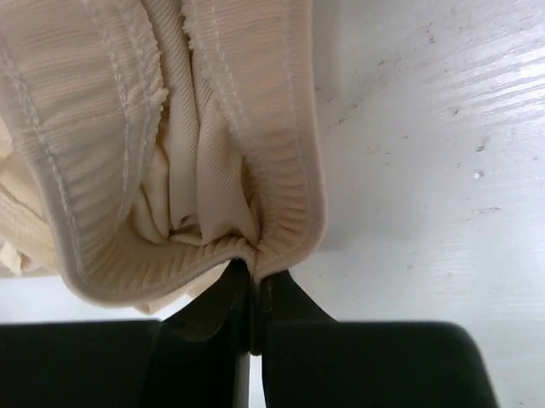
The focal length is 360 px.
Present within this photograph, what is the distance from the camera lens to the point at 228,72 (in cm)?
9.3

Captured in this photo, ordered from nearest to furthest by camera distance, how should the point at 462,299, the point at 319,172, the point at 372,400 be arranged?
the point at 372,400 → the point at 319,172 → the point at 462,299

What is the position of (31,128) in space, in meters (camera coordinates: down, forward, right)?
(-0.018, 0.084, -0.057)

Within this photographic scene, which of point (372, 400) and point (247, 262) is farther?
point (247, 262)

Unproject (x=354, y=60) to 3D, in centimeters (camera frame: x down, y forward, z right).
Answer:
(-3.7, 9.2, 2.1)

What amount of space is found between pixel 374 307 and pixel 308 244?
6.0cm

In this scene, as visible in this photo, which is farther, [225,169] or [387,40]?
[225,169]

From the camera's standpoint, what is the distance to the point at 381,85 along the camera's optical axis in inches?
3.72

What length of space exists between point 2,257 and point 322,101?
0.164 meters

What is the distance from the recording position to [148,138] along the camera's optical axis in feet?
0.339

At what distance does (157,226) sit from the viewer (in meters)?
0.127

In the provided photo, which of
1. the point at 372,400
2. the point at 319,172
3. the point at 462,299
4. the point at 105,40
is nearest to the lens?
the point at 372,400

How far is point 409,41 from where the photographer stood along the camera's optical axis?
8.6cm

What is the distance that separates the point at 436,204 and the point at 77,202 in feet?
0.355

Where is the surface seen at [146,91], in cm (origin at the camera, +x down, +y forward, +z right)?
(-3.0, 9.4, -3.3)

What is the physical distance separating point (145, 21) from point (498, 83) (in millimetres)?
88

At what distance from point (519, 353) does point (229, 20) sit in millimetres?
172

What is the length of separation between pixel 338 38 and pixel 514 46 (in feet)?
0.132

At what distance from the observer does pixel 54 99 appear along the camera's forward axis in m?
0.083

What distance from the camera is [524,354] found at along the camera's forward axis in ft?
0.490

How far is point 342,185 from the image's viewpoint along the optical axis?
118mm

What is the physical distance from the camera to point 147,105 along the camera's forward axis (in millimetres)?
96

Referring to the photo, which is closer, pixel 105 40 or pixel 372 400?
pixel 372 400
